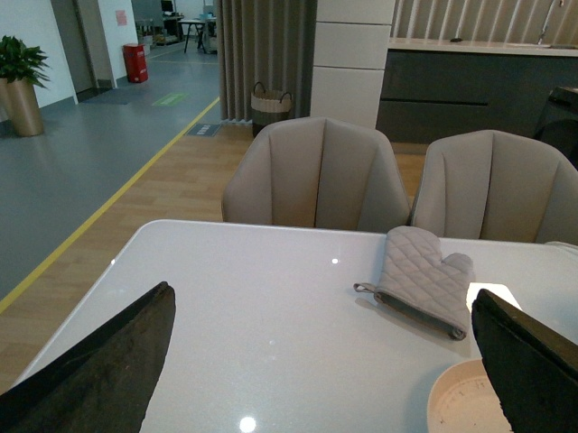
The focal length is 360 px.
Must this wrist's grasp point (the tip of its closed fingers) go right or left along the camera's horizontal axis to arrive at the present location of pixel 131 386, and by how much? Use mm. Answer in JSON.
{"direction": "left", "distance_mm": 43}

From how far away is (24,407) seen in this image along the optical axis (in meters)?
0.057

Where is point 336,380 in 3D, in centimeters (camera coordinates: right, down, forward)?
(6.2, 20.6, 46.6)

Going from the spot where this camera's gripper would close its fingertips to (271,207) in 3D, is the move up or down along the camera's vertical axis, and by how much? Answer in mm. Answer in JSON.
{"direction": "up", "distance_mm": 56}

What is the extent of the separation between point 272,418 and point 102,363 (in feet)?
1.337

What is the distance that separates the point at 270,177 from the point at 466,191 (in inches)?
18.72

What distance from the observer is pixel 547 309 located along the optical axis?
1.907 ft

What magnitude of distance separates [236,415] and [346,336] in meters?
0.192

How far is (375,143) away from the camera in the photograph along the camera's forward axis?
0.846 meters

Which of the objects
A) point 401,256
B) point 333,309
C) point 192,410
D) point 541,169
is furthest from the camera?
point 541,169

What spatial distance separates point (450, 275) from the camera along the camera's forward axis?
1.991 ft

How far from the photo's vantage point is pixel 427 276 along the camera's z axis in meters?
0.608

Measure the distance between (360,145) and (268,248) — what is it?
33.5 centimetres

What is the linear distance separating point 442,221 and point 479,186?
12.0 centimetres

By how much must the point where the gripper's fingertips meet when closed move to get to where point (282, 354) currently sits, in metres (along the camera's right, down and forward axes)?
(-0.018, 0.164, 0.398)

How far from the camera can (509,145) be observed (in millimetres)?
847

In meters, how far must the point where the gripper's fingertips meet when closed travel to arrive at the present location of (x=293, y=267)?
0.580

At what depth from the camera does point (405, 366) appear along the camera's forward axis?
1.581ft

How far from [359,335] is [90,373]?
0.506m

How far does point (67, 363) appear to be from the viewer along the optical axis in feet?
0.219

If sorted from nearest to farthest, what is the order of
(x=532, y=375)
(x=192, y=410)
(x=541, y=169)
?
(x=532, y=375)
(x=192, y=410)
(x=541, y=169)

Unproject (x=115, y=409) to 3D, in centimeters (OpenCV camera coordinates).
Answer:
(-3.5, 3.8, 7.2)

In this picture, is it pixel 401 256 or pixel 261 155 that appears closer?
pixel 401 256

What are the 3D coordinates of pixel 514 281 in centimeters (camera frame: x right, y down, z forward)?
(40.5, 10.8, 64.1)

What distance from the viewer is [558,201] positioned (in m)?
0.852

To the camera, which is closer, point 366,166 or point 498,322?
point 498,322

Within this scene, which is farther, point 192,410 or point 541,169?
point 541,169
